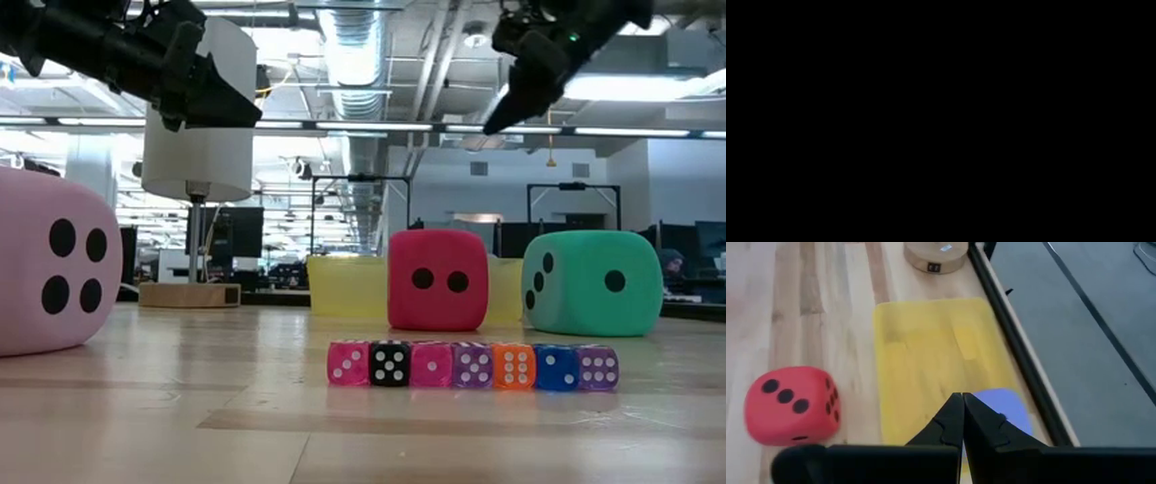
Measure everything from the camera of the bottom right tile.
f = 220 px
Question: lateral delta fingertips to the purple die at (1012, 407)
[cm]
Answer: 7.6cm to the right, approximately.

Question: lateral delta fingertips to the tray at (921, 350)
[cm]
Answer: 4.6cm to the left, approximately.

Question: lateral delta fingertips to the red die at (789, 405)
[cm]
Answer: 17.7cm to the left, approximately.

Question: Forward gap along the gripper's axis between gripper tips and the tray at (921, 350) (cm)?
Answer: 27.2cm ahead.

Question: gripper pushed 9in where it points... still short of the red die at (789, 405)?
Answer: No.

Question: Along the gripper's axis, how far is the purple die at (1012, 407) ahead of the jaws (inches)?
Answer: Still 5.6in.

